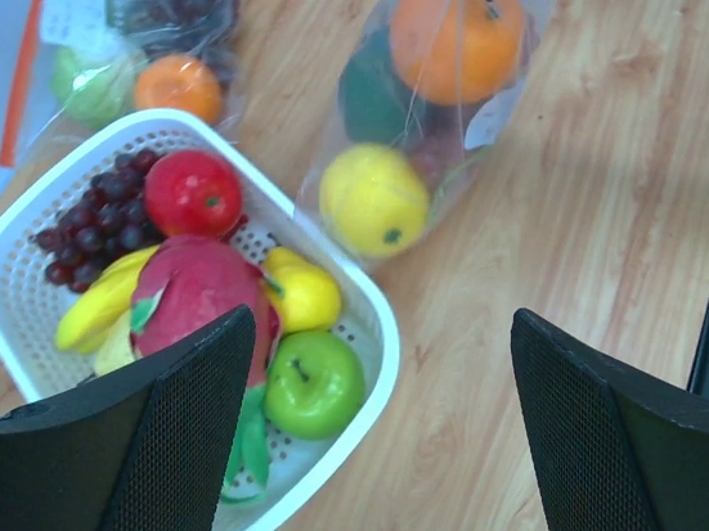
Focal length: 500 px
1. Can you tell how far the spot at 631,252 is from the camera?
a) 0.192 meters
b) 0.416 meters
b) 0.416 meters
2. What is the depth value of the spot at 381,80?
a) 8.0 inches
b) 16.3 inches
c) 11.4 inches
c) 11.4 inches
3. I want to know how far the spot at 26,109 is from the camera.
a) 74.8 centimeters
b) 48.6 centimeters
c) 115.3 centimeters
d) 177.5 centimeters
b) 48.6 centimeters
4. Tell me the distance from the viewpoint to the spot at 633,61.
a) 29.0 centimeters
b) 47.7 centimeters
b) 47.7 centimeters
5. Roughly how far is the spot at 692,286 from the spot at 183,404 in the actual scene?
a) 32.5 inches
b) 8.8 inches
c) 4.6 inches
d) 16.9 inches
d) 16.9 inches
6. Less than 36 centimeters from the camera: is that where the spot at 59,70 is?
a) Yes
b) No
b) No
